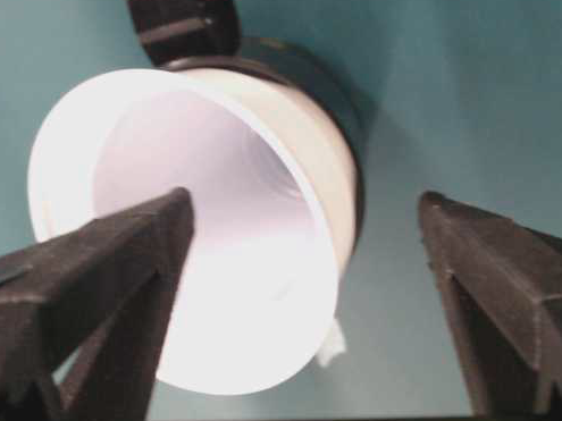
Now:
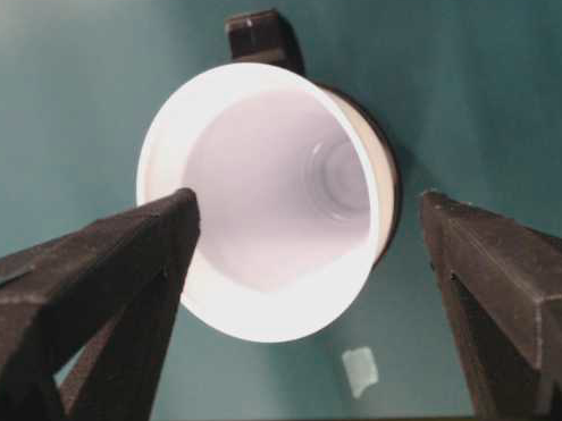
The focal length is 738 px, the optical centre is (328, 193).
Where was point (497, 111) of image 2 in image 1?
[477, 52]
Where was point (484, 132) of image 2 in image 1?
[460, 77]
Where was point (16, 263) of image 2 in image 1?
on the gripper
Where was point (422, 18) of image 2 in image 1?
out of view
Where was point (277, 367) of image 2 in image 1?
hidden
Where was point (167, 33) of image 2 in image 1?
out of view
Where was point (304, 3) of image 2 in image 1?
out of view
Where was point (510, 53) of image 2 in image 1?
out of view
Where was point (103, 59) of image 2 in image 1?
out of view
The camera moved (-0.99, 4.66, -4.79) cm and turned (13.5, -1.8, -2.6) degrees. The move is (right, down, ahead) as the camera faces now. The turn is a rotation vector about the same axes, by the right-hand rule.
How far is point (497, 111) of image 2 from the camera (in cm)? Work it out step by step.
Match in image 1: (477, 52)
Lens distortion: small
Without the rotation = (477, 52) rotated by (-13.5, 1.8, 2.6) degrees = (501, 235)
Disparity in y = 235 − 111 = 124 px
Pixels from centre = 235 − 193 = 42 px
Depth = (focal length × move down − pixels from centre × move ahead) ÷ disparity = (738 × 4.66 − 42 × (-4.79)) ÷ 124 = (3439.08 − (-201.18)) ÷ 124 = 3640.26 ÷ 124 = 29.4 cm
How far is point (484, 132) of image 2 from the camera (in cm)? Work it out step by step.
Match in image 1: (460, 77)
Lens distortion: small
Without the rotation = (460, 77) rotated by (-13.5, 1.8, 2.6) degrees = (484, 258)
Disparity in y = 258 − 132 = 126 px
Pixels from centre = 258 − 193 = 65 px
Depth = (focal length × move down − pixels from centre × move ahead) ÷ disparity = (738 × 4.66 − 65 × (-4.79)) ÷ 126 = (3439.08 − (-311.35)) ÷ 126 = 3750.43 ÷ 126 = 29.8 cm
